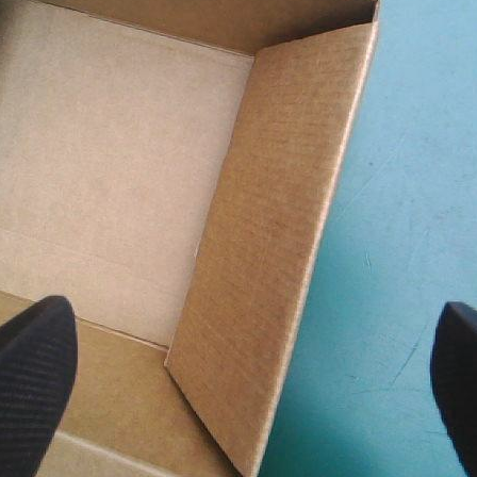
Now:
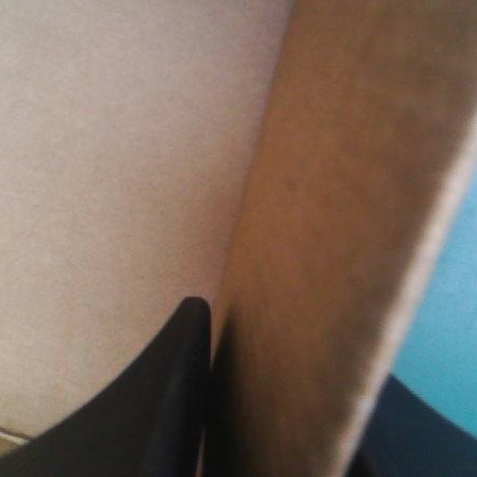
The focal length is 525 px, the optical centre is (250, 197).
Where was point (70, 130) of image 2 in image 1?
[201, 167]
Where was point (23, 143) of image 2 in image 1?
[177, 173]
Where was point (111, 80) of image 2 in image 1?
[223, 143]
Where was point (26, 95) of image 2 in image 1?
[181, 150]
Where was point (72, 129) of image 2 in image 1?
[202, 166]
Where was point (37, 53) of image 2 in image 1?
[189, 131]
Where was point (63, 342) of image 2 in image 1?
[186, 282]
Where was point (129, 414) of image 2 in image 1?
on the gripper
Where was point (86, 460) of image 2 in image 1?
on the gripper
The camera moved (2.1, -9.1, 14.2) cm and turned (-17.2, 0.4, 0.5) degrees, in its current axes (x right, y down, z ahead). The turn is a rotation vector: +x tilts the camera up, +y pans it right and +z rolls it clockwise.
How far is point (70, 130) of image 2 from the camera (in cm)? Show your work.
Match in image 1: (201, 167)
Lens distortion: small
Corrected for the turn = (201, 167) rotated by (17.2, -0.4, -0.5) degrees = (193, 1)
Disparity in y = 1 - 130 = -129 px
Pixels from centre = 1 - 197 = -196 px
Depth = (focal length * move down - pixels from centre * move ahead) / disparity = (525 * (-9.1) - (-196) * 14.2) / (-129) = (-4777.5 - (-2783.2)) / (-129) = -1994.3 / (-129) = 15.5 cm
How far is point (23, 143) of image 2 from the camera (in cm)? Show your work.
Match in image 1: (177, 173)
Lens distortion: small
Corrected for the turn = (177, 173) rotated by (17.2, -0.4, -0.5) degrees = (168, 8)
Disparity in x = 168 - 23 = 145 px
Pixels from centre = 168 - 250 = -82 px
Depth = (focal length * move right - pixels from centre * move ahead) / disparity = (525 * 2.1 - (-82) * 14.2) / 145 = (1102.5 - (-1164.4)) / 145 = 2266.9 / 145 = 15.6 cm
